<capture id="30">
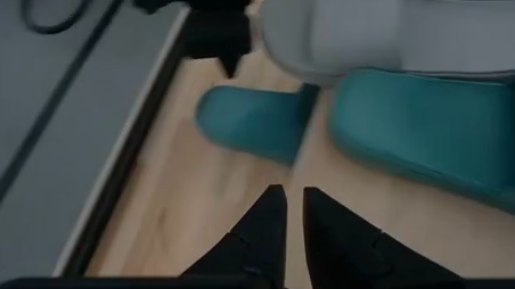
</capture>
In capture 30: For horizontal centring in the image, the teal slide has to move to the left.
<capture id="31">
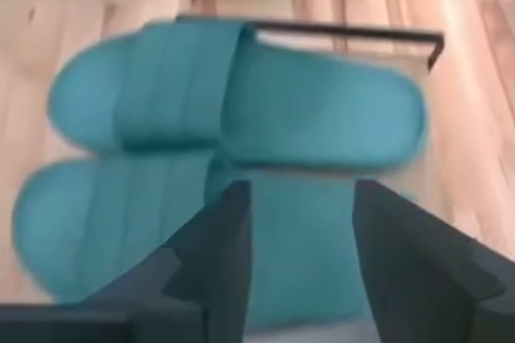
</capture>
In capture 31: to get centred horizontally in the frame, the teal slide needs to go right.
